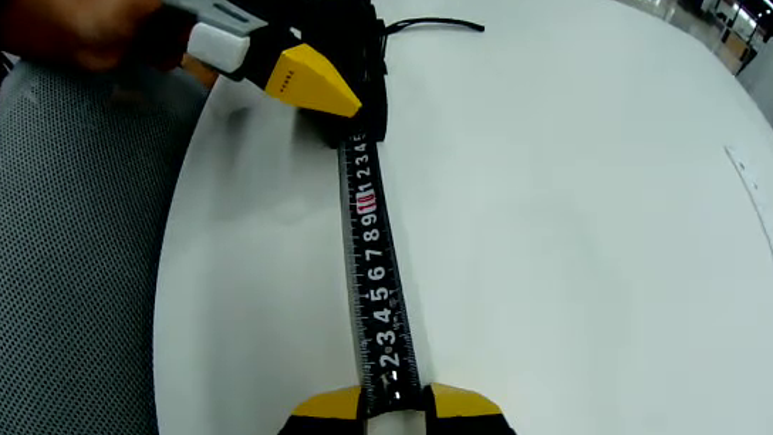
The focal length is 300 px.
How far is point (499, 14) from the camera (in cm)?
27.1
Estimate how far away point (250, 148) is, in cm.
19.6
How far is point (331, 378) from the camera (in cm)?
13.1
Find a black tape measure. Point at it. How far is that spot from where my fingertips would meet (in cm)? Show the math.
Where the fingertips would meet: at (407, 380), depth: about 12.5 cm
Black tape measure: at (391, 387), depth: about 11.3 cm
Ahead = object depth - fingertip depth = 11.3 - 12.5 = -1.2 cm
Right of the fingertips: about -0.7 cm
Down from the fingertips: about -0.3 cm
Distance = sqrt(ahead^2 + right^2 + down^2) = sqrt((-1.2)^2 + (-0.7)^2 + (-0.3)^2) = 1.4 cm
